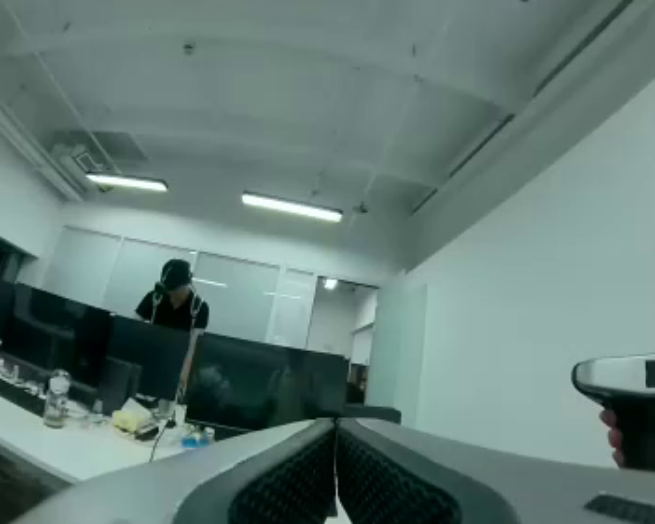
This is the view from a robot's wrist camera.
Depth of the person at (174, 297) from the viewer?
1.72 meters.
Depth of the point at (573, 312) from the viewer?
1.19 meters.
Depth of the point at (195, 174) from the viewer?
3.92 meters.
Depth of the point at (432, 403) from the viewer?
2.28 meters.
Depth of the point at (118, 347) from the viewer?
1.22 meters.
